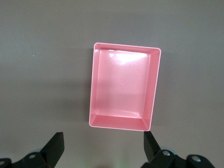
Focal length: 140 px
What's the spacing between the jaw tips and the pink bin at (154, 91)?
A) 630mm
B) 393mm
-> B
